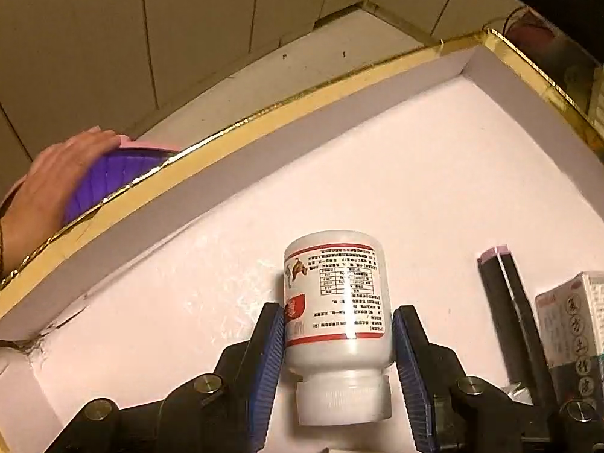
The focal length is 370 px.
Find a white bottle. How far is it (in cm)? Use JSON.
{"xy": [336, 304], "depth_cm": 10.9}
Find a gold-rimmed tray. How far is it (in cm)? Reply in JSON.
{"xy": [233, 135], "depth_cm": 11.9}
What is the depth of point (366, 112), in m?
0.18
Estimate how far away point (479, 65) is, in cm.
22.2
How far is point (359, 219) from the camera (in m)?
0.16
